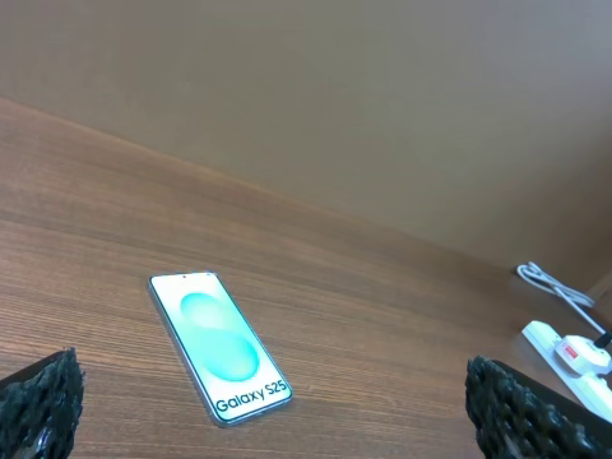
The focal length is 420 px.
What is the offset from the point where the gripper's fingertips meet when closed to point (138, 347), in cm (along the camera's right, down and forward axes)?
(-11.6, 5.2, 19.9)

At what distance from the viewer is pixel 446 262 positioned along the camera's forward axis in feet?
2.497

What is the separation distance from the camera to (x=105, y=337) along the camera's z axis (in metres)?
0.287

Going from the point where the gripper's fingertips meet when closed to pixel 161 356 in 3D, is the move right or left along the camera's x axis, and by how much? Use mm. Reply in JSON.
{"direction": "left", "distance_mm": 100}

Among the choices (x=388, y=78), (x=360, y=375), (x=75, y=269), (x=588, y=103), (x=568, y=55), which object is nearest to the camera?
(x=75, y=269)

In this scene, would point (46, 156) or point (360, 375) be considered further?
point (46, 156)

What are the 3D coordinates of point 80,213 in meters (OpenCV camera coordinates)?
(-0.217, -0.015, 0.385)

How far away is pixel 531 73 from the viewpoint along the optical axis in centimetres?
65.1

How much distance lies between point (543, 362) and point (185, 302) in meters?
0.522

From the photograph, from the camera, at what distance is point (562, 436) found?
0.230ft

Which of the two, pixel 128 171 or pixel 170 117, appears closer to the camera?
pixel 128 171

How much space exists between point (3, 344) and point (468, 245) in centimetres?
78.0

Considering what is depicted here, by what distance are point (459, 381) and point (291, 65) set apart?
1.454 feet

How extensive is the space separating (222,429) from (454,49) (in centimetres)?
57.5

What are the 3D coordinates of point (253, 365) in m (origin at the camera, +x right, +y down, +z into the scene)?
(-0.042, 0.108, 0.326)

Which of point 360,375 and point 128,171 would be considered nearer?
point 360,375

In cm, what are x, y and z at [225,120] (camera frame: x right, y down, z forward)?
(-11.5, -15.4, 58.1)

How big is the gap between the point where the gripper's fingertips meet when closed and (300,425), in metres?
0.241

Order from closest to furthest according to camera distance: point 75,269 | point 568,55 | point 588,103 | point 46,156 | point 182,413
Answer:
point 182,413 < point 75,269 < point 46,156 < point 568,55 < point 588,103

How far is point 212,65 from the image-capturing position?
536 millimetres

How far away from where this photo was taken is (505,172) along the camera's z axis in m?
0.751

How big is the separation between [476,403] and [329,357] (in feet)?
0.985

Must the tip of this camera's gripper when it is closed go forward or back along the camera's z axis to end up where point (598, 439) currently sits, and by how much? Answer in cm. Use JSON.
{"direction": "back", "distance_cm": 3.1}

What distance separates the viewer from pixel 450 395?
16.90 inches

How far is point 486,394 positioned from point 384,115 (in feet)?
1.913

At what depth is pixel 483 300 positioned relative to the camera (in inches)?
27.04

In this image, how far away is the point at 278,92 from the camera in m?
0.576
